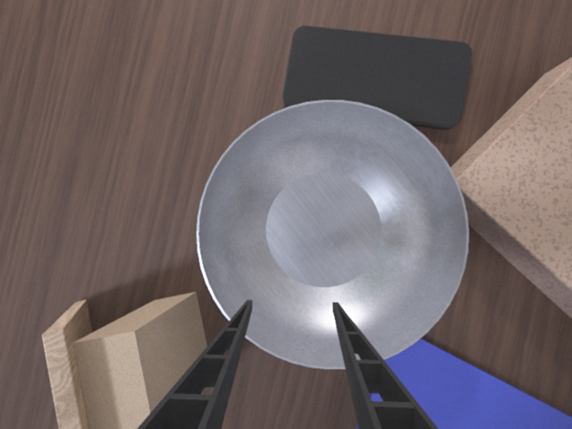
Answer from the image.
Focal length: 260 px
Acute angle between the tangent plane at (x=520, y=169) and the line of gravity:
90°
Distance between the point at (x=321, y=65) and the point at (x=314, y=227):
14.0 cm
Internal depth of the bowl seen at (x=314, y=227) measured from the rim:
5.4 cm
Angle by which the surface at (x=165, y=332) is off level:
90°
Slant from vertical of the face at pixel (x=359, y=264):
90°
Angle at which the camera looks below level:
85°
